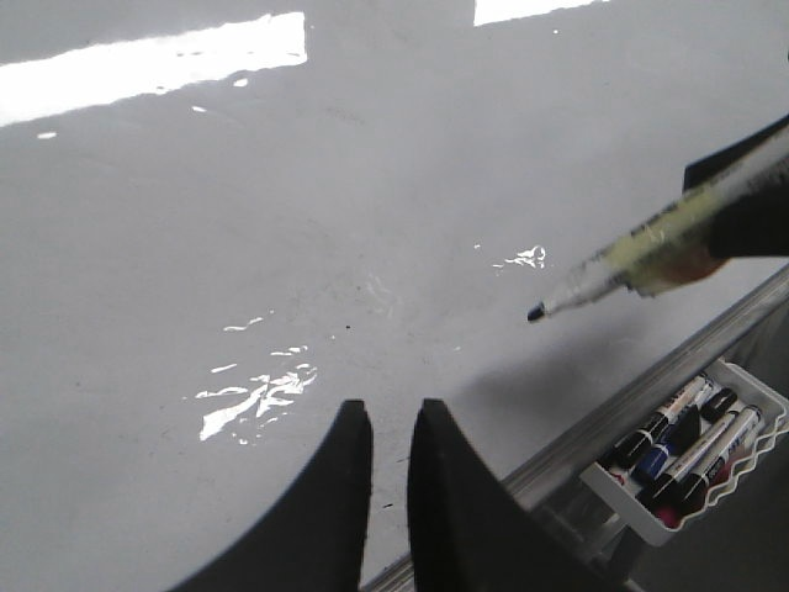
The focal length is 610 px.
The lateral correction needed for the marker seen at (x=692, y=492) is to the right.
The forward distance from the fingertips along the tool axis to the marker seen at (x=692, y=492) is twenty-eight centimetres.
